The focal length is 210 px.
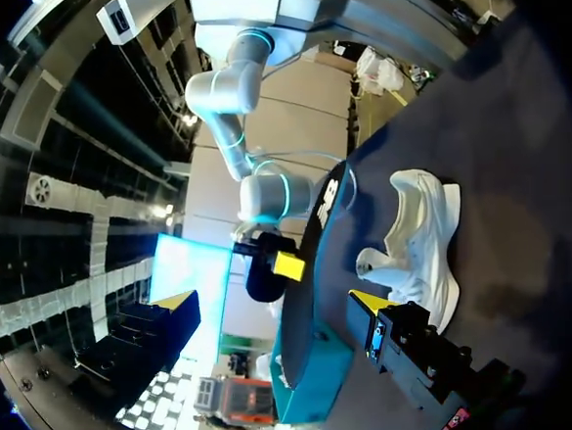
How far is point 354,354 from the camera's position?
43.7cm

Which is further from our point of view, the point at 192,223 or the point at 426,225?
the point at 192,223

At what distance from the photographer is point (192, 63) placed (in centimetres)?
386.9

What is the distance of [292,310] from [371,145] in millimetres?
574

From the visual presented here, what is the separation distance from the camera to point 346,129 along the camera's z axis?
2.525m

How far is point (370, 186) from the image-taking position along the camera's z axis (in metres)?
0.583

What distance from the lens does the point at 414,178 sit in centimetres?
26.5

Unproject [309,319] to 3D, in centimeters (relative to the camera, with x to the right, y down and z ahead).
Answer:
(2.2, 9.5, 17.1)

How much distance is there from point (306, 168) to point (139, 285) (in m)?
6.157

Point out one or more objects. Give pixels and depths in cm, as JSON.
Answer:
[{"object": "insole", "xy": [317, 251], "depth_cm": 19.0}]

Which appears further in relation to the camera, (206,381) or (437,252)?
(206,381)

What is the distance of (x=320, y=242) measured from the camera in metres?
0.191

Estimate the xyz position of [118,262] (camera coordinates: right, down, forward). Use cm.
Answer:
(-443.4, 129.1, 407.8)

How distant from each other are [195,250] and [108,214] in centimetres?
401.5

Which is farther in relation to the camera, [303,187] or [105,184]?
[105,184]

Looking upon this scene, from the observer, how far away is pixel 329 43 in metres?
1.912

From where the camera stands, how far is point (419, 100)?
360mm

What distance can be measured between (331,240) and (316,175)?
1.726 m
